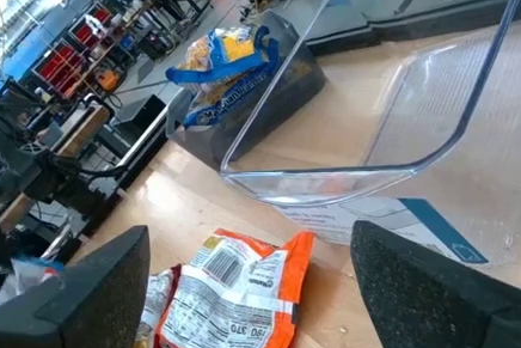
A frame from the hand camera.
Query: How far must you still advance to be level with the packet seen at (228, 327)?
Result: That'd be 12.6 centimeters.
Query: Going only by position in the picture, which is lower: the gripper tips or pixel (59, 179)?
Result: The gripper tips are lower in the picture.
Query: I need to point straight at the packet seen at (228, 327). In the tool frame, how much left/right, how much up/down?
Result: Move the gripper 0.1 centimeters left and 14.4 centimeters down.
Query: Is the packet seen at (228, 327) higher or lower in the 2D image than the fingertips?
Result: The packet seen at (228, 327) is lower in the 2D image.
